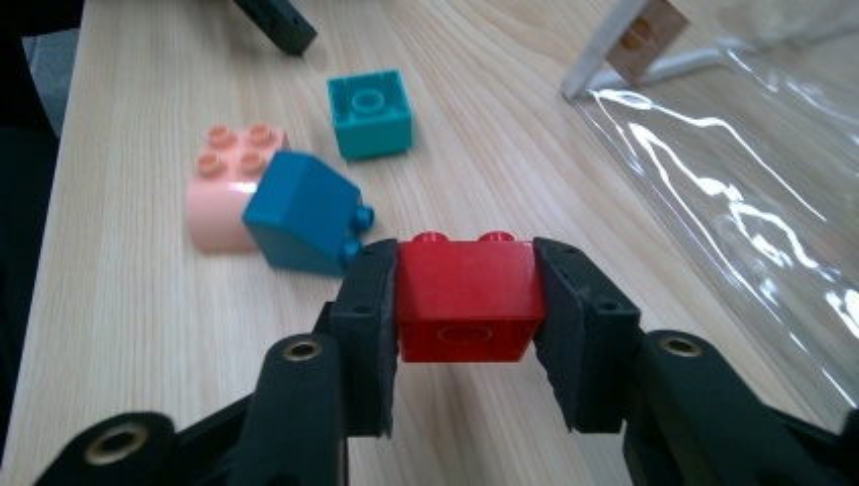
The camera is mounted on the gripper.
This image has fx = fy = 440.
Operator: After rotating the image a quarter turn to the left, would the teal brick located at 369,114 sit above or below the pink brick located at 223,191?
Robot: Above
Operator: A gripper sweeps horizontally across the image from the left edge to the right edge. Which does it pass first, the blue sloped brick located at 302,213 or the red brick located at 466,296?
Robot: The blue sloped brick
Operator: Which vertical rule-of-thirds line is the pink brick located at 223,191 nearer to: right or left?
Robot: Left
Operator: If a level laser beam moves upward across the image from its bottom, which of the red brick located at 466,296 or the teal brick located at 369,114 does it cross first?
Robot: The red brick
Operator: Which would a lidar pulse from the camera bounce back from later: the teal brick located at 369,114 or the red brick located at 466,296?
Robot: The teal brick
Operator: In this photo, which edge of the blue sloped brick located at 302,213 faces toward the red brick located at 466,296: right or left?
Robot: Right
